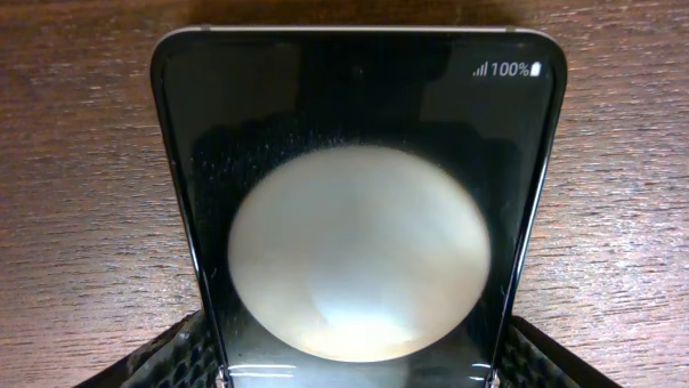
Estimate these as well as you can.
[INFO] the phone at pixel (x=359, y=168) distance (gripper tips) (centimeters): 5
